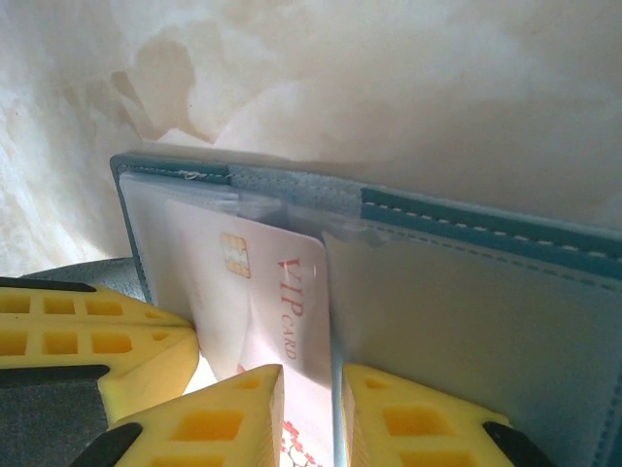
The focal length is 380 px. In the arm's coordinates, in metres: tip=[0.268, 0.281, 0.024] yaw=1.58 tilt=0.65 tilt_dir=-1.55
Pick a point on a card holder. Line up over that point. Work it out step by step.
Card holder: pixel (480, 304)
Going straight down, the gripper lands at: (320, 375)
Gap right in the picture ≈ 0.030 m
Gap up in the picture ≈ 0.031 m
Picture right, in the arm's axes = (cos(yaw), sin(yaw)) = (cos(1.58), sin(1.58)) = (-0.009, 1.000)
Picture up, in the arm's axes = (-sin(yaw), cos(yaw)) = (-1.000, -0.009)
Move = gap right * picture right + gap up * picture up = 0.030 * (-0.009, 1.000) + 0.031 * (-1.000, -0.009) = (-0.031, 0.030) m
Goal = tip + move = (0.268, 0.281) + (-0.031, 0.030) = (0.237, 0.311) m
Length of the move = sqrt((-0.031)^2 + 0.030^2) = 0.043 m
Lined up before the move (within 0.02 m)? 0.043 >= 0.02, so no
